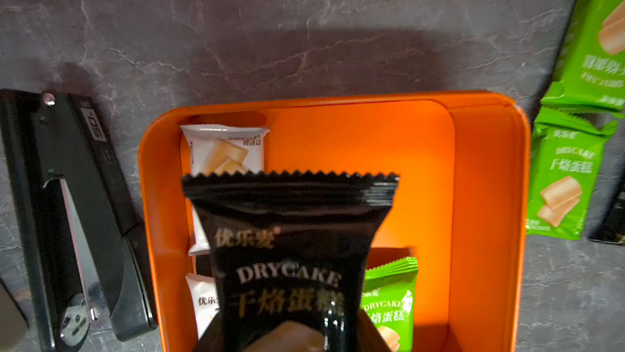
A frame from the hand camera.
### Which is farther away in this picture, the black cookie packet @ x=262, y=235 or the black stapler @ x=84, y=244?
black stapler

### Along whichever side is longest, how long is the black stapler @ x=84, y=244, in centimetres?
13.5

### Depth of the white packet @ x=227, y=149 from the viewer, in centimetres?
16.3

